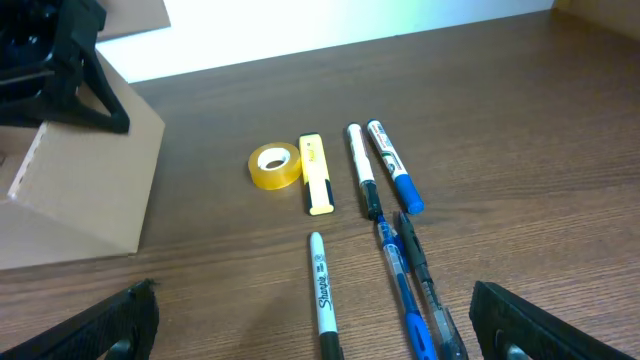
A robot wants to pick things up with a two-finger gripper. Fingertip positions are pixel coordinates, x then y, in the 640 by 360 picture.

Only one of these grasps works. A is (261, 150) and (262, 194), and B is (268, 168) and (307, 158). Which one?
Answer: A

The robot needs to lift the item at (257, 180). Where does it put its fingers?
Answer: [[246, 178], [330, 164]]

